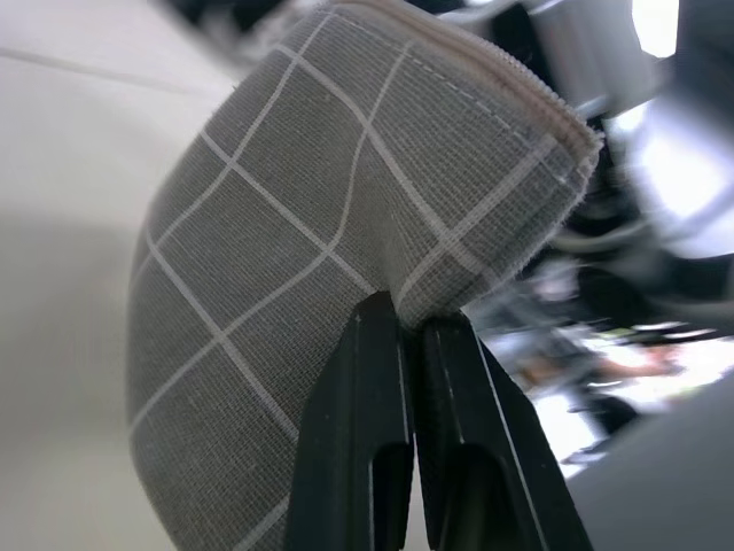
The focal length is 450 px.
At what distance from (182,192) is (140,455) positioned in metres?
0.07

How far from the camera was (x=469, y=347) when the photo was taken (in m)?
0.07

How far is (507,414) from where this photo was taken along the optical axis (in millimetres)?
62

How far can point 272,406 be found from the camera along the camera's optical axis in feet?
0.31

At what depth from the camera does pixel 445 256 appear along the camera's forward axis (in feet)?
0.24

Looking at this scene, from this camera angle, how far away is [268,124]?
12.8 centimetres

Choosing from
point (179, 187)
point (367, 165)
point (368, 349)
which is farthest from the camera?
point (179, 187)

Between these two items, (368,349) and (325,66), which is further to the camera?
(325,66)

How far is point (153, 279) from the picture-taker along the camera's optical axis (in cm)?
13.0

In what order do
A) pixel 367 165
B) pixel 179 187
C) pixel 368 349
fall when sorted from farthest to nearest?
1. pixel 179 187
2. pixel 367 165
3. pixel 368 349

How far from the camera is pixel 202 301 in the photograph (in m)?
0.12

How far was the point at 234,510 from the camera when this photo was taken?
0.09 m

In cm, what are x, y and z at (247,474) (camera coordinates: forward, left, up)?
(8.9, 2.3, -3.9)

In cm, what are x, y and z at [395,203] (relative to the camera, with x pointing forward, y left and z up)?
(8.9, -0.6, 1.4)

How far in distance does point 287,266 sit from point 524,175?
62mm

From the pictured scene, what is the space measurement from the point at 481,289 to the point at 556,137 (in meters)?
0.03

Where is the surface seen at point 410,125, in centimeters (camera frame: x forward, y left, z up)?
(8.9, -0.9, 3.0)

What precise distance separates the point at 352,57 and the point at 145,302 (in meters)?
0.09

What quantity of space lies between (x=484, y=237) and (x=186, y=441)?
78 millimetres

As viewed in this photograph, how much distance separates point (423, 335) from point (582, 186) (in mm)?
33

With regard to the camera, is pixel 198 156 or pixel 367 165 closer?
pixel 367 165

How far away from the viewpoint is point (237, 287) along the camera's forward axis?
4.50 inches

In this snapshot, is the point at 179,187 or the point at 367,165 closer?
the point at 367,165
